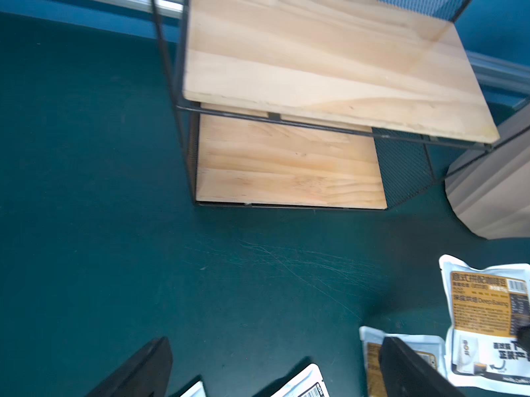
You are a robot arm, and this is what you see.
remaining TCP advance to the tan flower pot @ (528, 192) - 19.1 cm
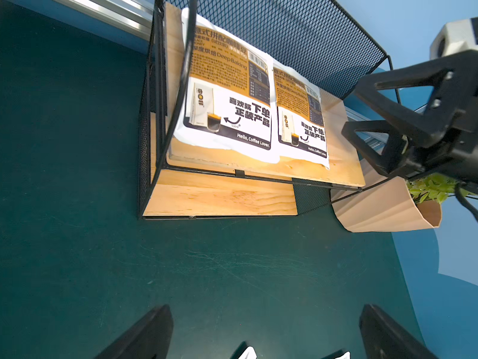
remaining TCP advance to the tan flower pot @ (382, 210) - 27.9 cm
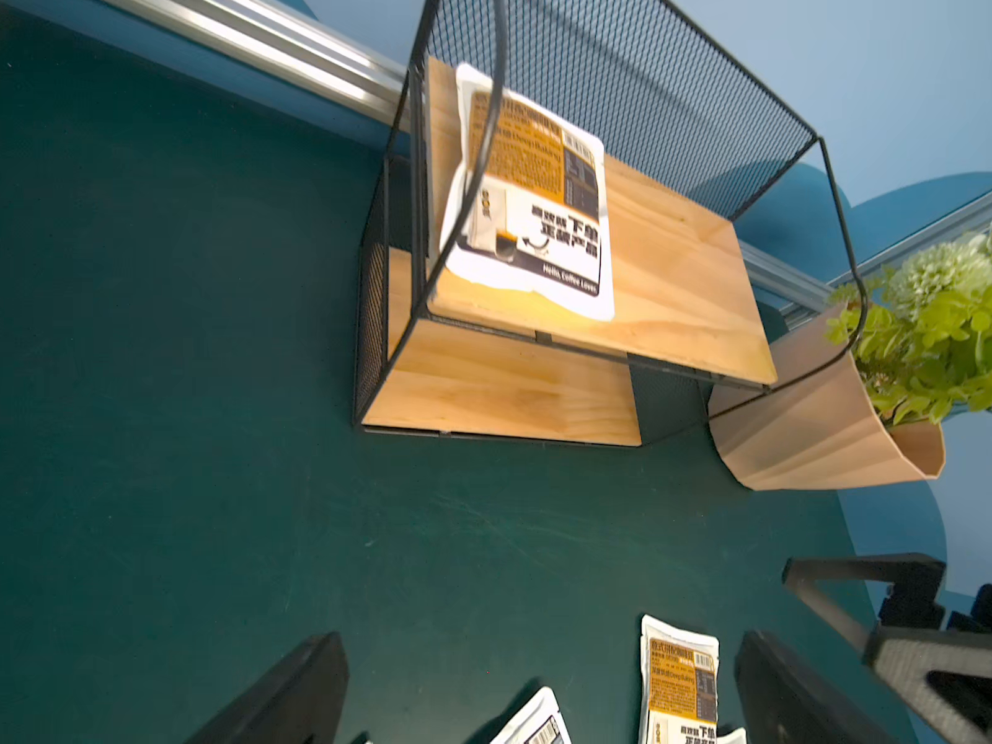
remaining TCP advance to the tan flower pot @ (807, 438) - 29.2 cm
